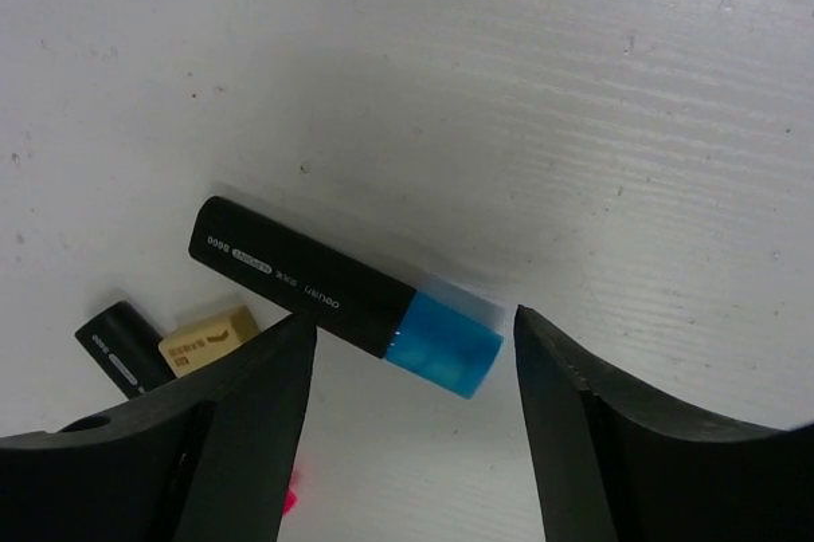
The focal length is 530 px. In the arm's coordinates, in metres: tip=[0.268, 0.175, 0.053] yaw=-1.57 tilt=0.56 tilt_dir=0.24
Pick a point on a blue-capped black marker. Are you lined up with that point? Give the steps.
Blue-capped black marker: at (395, 322)
Where the gripper would land: (425, 293)
Offset right in the image ≈ -0.009 m
Offset up in the image ≈ -0.009 m
Image right, in the arm's axes = (cos(yaw), sin(yaw)) = (cos(-1.57), sin(-1.57)) = (0.001, -1.000)
Image up, in the arm's axes = (-sin(yaw), cos(yaw)) = (1.000, 0.001)
Move = offset right * image right + offset up * image up = -0.009 * (0.001, -1.000) + (-0.009) * (1.000, 0.001) = (-0.009, 0.009) m
New position = tip + move = (0.268, 0.175) + (-0.009, 0.009) = (0.259, 0.184) m
Distance to move = sqrt((-0.009)^2 + 0.009^2) = 0.013 m
Lined up (within 0.02 m)? 0.013 < 0.02, so yes
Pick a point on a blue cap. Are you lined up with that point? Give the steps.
Blue cap: at (439, 344)
Where the gripper would land: (425, 293)
Offset right in the image ≈ 0.005 m
Offset up in the image ≈ -0.016 m
Image right, in the arm's axes = (cos(yaw), sin(yaw)) = (cos(-1.57), sin(-1.57)) = (0.001, -1.000)
Image up, in the arm's axes = (-sin(yaw), cos(yaw)) = (1.000, 0.001)
Move = offset right * image right + offset up * image up = 0.005 * (0.001, -1.000) + (-0.016) * (1.000, 0.001) = (-0.016, -0.005) m
New position = tip + move = (0.268, 0.175) + (-0.016, -0.005) = (0.252, 0.170) m
Distance to move = sqrt((-0.016)^2 + (-0.005)^2) = 0.017 m
Lined up (within 0.02 m)? 0.017 < 0.02, so yes
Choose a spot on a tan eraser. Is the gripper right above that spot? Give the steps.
Tan eraser: at (198, 344)
Where the gripper would land: (425, 293)
Offset right in the image ≈ -0.081 m
Offset up in the image ≈ -0.024 m
Image right, in the arm's axes = (cos(yaw), sin(yaw)) = (cos(-1.57), sin(-1.57)) = (0.001, -1.000)
Image up, in the arm's axes = (-sin(yaw), cos(yaw)) = (1.000, 0.001)
Move = offset right * image right + offset up * image up = -0.081 * (0.001, -1.000) + (-0.024) * (1.000, 0.001) = (-0.024, 0.081) m
New position = tip + move = (0.268, 0.175) + (-0.024, 0.081) = (0.244, 0.256) m
Distance to move = sqrt((-0.024)^2 + 0.081^2) = 0.084 m
Lined up (within 0.02 m)? 0.084 >= 0.02, so no
